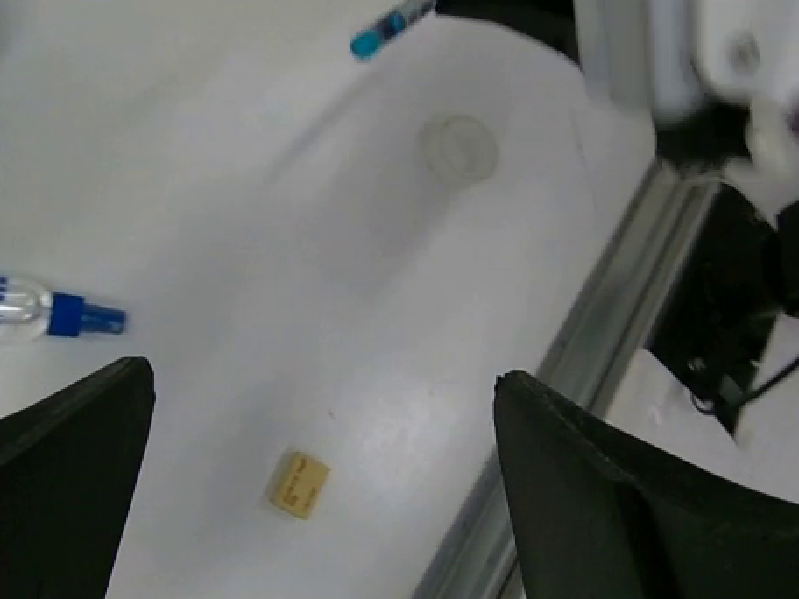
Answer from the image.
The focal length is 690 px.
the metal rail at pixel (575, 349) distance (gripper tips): 16.1 inches
